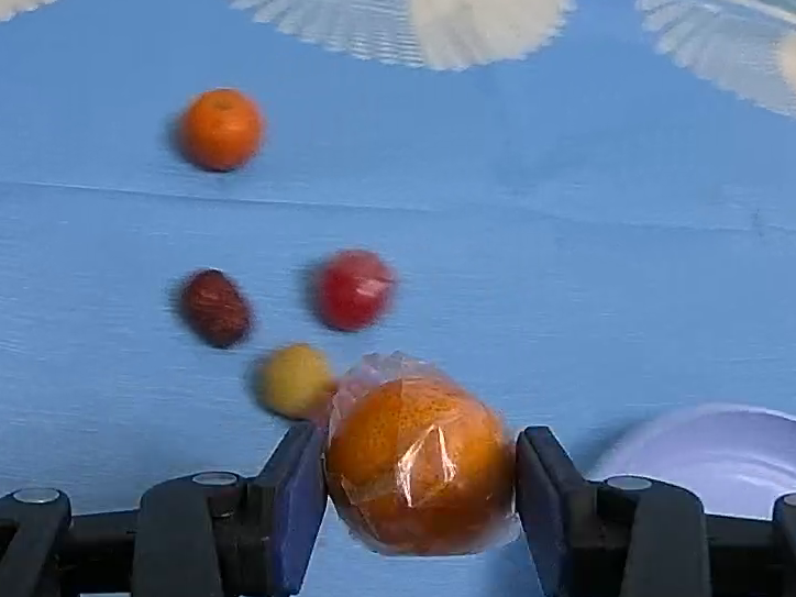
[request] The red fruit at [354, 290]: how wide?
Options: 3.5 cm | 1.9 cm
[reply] 3.5 cm
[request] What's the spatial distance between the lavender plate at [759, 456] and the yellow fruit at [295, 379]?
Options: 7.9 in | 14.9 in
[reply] 7.9 in
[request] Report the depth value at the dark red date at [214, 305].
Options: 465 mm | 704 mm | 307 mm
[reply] 307 mm
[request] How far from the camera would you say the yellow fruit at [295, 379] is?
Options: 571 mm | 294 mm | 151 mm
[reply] 294 mm
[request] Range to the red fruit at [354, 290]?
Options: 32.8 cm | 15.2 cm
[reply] 32.8 cm
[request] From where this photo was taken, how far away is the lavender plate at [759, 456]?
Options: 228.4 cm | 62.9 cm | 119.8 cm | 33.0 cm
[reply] 33.0 cm
